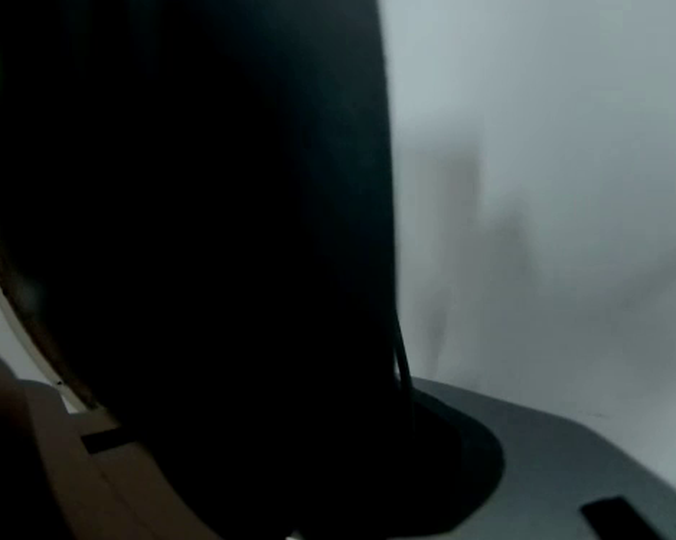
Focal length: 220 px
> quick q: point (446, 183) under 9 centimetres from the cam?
nope
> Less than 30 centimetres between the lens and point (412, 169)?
yep
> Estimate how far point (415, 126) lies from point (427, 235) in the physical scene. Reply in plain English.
Estimated: 12.0 centimetres.
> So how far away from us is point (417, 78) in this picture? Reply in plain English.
I'd estimate 18.2 centimetres.
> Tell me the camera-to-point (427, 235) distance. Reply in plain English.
Close to 21.9 centimetres.
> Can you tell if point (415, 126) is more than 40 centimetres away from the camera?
nope
